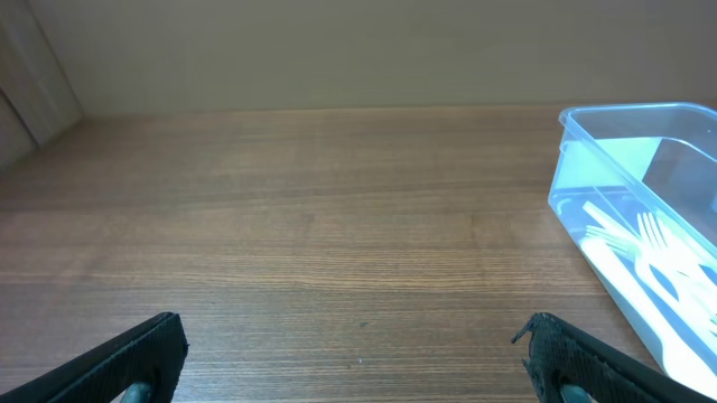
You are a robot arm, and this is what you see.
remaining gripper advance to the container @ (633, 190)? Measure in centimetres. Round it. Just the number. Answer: 16
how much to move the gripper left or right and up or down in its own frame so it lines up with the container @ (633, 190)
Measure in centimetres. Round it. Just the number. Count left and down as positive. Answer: -19, 3
